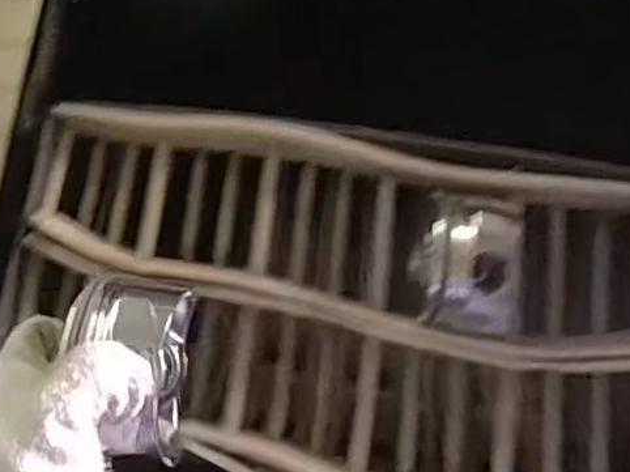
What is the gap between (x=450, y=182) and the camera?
519mm

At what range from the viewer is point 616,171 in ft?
1.613

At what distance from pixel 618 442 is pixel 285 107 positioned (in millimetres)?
348

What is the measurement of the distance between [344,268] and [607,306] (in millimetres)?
168

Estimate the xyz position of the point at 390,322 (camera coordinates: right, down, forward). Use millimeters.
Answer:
(44, 51, 487)

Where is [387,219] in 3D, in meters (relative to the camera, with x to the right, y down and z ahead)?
(0.047, -0.014, 0.517)

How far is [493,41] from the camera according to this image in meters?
0.608

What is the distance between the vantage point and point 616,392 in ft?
1.697

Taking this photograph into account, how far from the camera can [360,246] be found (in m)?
0.543

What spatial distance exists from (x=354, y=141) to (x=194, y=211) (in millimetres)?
135

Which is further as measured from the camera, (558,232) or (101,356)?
(558,232)

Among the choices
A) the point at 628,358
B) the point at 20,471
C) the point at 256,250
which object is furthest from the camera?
the point at 256,250

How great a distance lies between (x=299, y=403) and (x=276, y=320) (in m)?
0.056

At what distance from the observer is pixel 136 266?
51.0cm

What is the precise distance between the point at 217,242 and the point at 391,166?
5.46 inches

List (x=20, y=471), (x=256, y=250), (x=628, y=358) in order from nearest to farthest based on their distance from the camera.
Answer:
(x=20, y=471) < (x=628, y=358) < (x=256, y=250)

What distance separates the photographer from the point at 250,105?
658 mm

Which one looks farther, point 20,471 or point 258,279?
point 258,279

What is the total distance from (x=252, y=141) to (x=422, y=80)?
0.598ft

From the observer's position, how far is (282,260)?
1.805 feet

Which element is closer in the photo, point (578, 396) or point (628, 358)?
point (628, 358)

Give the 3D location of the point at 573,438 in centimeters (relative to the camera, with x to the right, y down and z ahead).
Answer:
(15.6, 12.2, 52.2)

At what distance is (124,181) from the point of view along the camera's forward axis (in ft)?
1.861
